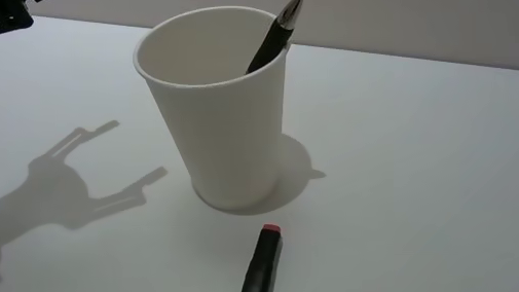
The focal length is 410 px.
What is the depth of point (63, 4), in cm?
50.6
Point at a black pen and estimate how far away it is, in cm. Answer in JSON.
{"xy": [281, 30], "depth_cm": 20.3}
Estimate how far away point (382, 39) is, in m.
0.399
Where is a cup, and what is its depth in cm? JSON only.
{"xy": [222, 113], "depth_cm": 21.8}
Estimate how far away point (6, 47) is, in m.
0.485
